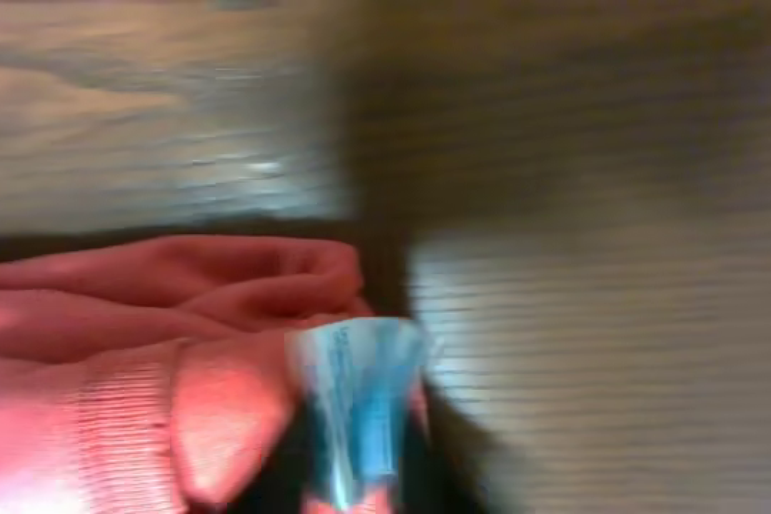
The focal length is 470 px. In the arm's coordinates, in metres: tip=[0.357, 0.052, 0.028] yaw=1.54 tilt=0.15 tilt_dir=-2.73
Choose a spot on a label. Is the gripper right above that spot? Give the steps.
Label: pixel (360, 386)
Spot straight below the gripper: (347, 425)
Offset right in the image ≈ 0.003 m
Offset up in the image ≈ 0.013 m
Image right, in the arm's axes = (cos(yaw), sin(yaw)) = (cos(1.54), sin(1.54)) = (0.031, 1.000)
Image up, in the arm's axes = (-sin(yaw), cos(yaw)) = (-1.000, 0.031)
Move = offset right × image right + offset up × image up = 0.003 × (0.031, 1.000) + 0.013 × (-1.000, 0.031) = (-0.013, 0.003) m
New position = tip + move = (0.357, 0.052) + (-0.013, 0.003) = (0.344, 0.055) m
Distance to move = √((-0.013)² + 0.003²) = 0.013 m
Lined up (within 0.02 m)? 0.013 < 0.02, so yes
